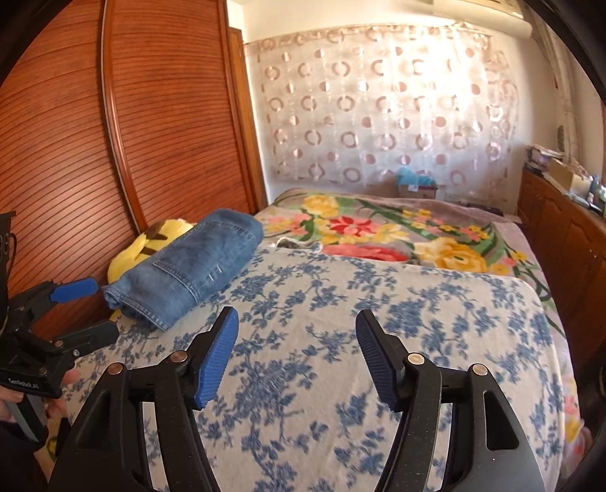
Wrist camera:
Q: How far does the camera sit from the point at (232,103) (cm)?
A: ~102.3 cm
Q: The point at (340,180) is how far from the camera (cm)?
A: ~199.7 cm
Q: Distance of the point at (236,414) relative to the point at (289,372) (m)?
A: ~0.073 m
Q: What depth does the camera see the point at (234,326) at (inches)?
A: ~4.3 in
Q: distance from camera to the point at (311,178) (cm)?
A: ~210.4 cm
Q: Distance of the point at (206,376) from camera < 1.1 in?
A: No
